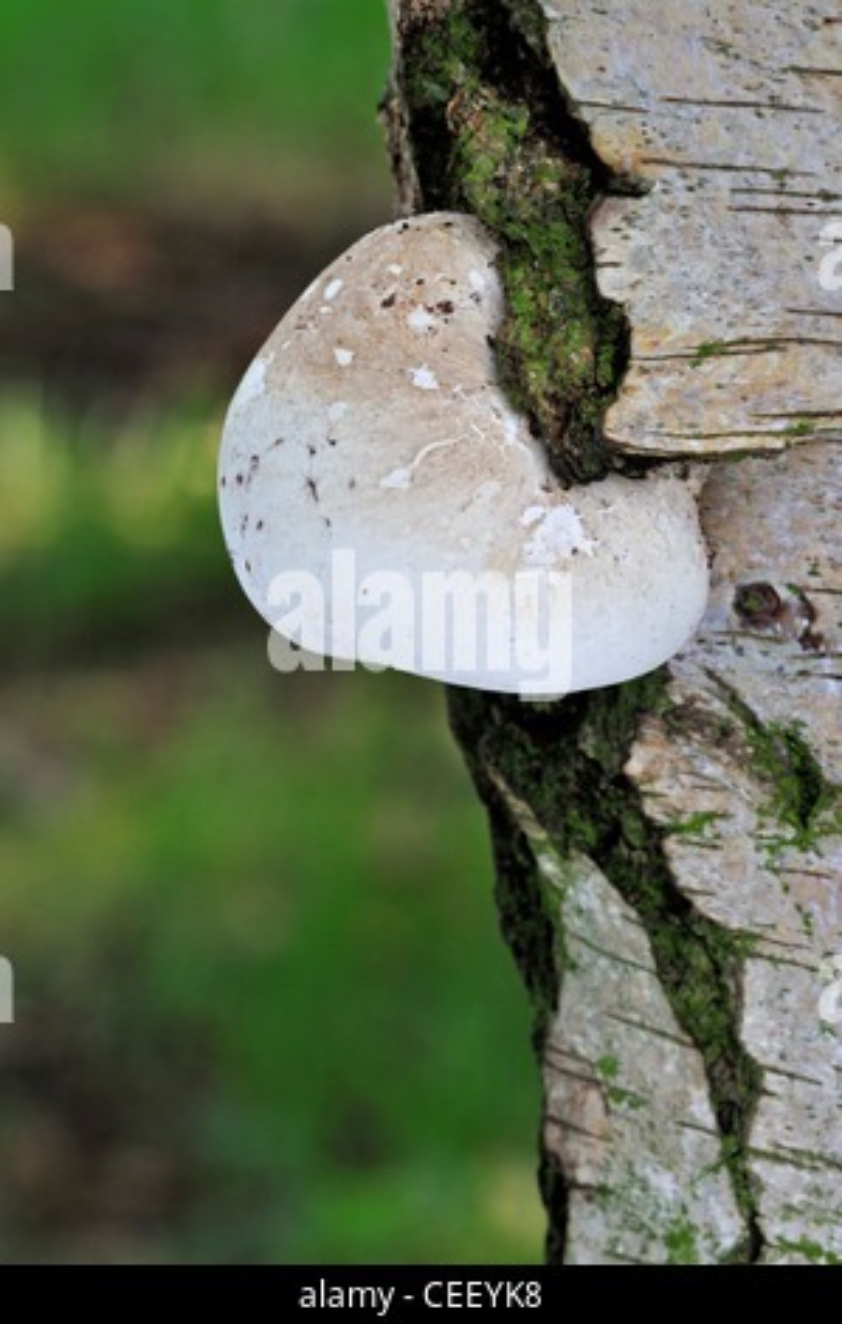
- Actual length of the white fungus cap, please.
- around 13.5 cm
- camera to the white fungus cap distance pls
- About 56.7 cm from the camera.
